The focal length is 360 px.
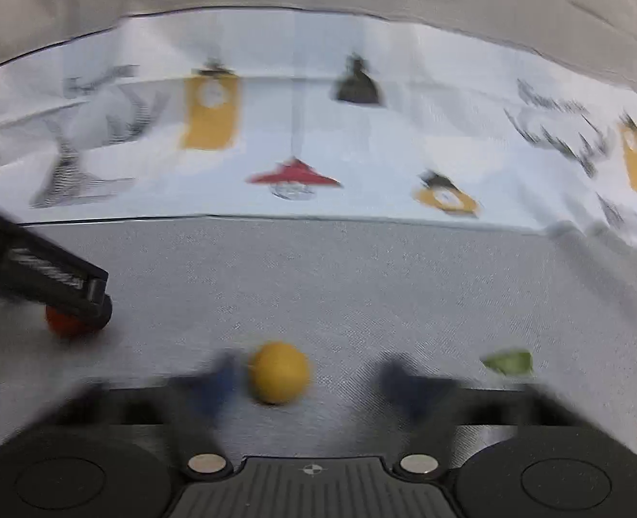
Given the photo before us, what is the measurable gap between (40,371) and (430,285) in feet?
0.761

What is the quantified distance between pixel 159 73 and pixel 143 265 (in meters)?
0.264

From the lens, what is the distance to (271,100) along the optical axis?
38.3 centimetres

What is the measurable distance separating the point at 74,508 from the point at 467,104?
0.477 m

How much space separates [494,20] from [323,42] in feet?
0.806

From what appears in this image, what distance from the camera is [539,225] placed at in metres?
0.281

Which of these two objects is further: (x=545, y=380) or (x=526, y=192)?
(x=526, y=192)

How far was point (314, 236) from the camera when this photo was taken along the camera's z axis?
25.2 cm

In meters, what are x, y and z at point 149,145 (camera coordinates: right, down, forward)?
(-0.186, -0.127, 0.357)

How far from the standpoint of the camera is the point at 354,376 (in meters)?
0.160

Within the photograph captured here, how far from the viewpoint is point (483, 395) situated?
0.257 ft

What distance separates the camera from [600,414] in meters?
0.133

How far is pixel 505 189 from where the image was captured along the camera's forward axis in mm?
327

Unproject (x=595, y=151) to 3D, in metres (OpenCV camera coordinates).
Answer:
(0.385, -0.155, 0.377)

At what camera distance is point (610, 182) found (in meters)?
0.366

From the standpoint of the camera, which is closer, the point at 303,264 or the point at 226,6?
the point at 303,264

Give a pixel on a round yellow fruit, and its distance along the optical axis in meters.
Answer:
(279, 374), 0.139 meters

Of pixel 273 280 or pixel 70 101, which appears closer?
pixel 273 280
